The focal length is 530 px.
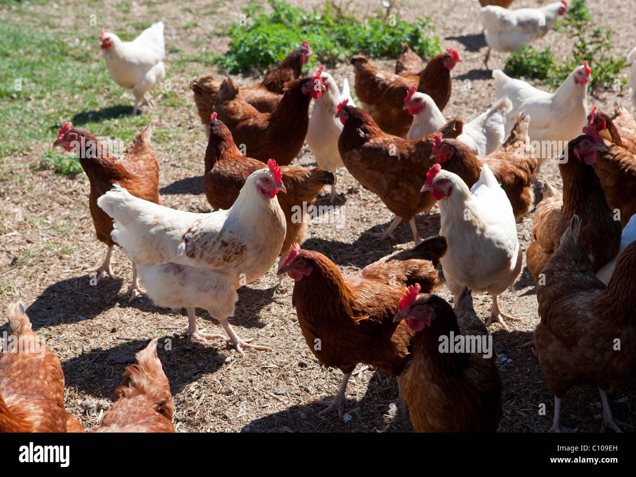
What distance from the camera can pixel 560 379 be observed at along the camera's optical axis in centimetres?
379

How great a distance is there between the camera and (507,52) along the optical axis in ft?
34.7

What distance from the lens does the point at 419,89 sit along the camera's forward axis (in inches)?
308

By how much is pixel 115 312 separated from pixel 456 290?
3391 mm

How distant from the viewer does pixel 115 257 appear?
20.3 ft

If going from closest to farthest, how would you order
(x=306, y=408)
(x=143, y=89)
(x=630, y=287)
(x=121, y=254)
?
(x=630, y=287) < (x=306, y=408) < (x=121, y=254) < (x=143, y=89)

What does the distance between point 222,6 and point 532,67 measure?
27.2 ft

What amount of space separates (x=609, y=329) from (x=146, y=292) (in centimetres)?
373

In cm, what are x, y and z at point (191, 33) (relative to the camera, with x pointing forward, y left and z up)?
(1260, 304, 492)

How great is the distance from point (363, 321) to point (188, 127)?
611 centimetres

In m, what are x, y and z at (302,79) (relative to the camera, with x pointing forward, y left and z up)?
(6.65, 0.20, 2.01)

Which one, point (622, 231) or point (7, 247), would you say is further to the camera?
point (7, 247)

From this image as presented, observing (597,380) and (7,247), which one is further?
(7,247)

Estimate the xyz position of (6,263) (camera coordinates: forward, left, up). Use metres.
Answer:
(5.87, 3.48, -0.28)

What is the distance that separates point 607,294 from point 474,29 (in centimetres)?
1050

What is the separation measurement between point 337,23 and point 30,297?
8.97 m

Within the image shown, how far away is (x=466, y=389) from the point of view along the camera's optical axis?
3.26 metres

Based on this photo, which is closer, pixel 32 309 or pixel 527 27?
pixel 32 309

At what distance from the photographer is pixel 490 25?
33.6ft

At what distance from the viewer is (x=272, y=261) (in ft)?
16.1

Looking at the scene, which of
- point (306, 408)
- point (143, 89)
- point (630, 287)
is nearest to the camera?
point (630, 287)

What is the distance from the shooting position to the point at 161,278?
4.55 meters

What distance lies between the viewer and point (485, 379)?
131 inches
